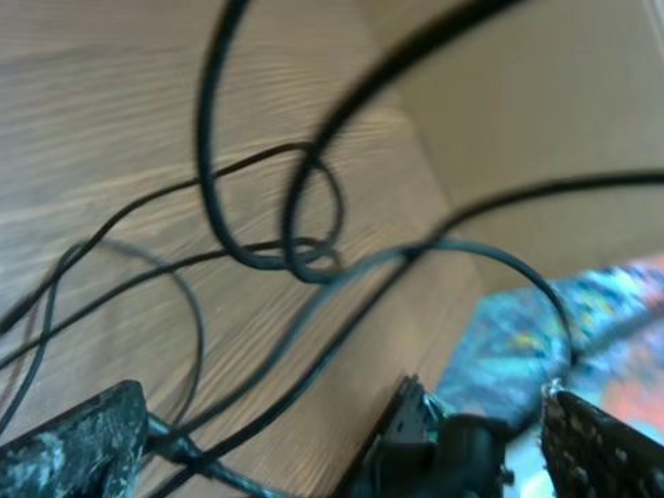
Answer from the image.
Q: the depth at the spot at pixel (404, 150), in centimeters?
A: 84.7
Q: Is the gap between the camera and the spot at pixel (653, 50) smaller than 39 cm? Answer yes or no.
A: No
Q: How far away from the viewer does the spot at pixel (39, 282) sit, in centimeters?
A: 32.2
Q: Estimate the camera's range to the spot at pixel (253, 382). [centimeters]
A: 43.3
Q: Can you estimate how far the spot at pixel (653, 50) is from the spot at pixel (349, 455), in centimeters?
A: 74.0
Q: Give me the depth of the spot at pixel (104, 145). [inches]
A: 15.4
